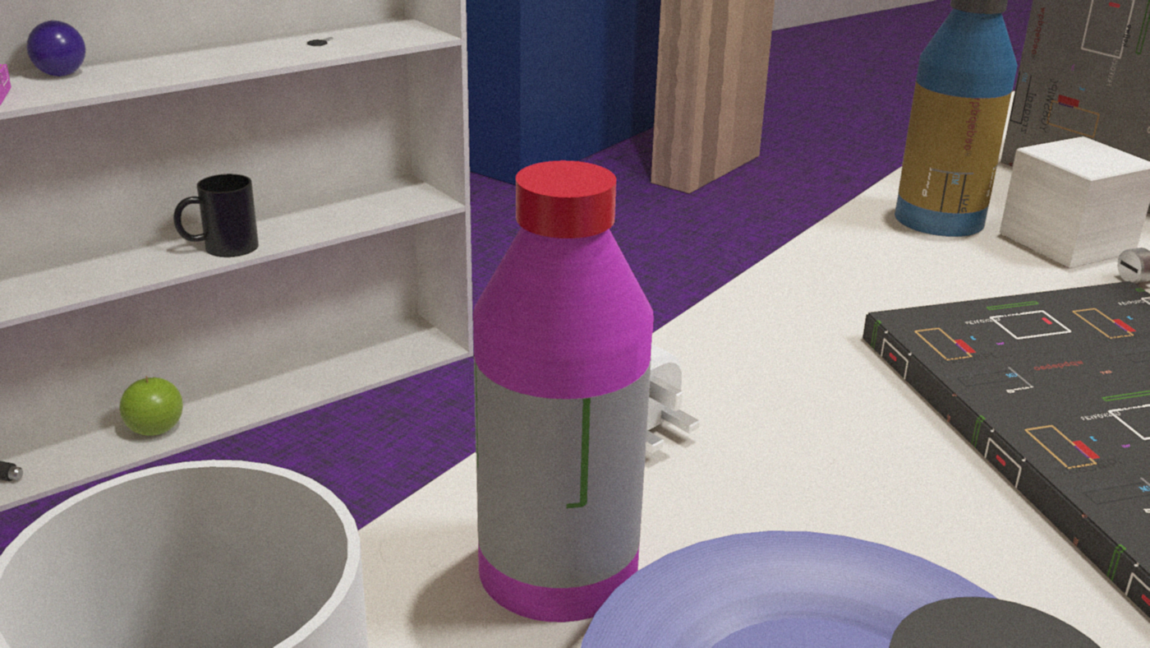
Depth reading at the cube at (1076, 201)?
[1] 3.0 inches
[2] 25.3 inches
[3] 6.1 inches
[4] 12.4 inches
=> [2]
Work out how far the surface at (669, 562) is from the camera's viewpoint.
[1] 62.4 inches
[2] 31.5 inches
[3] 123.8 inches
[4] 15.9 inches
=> [4]
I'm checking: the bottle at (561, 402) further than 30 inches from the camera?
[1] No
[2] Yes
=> [1]
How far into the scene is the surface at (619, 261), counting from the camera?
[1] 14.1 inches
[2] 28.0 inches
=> [1]
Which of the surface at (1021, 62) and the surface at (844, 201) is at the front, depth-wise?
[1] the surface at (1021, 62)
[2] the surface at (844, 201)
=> [1]
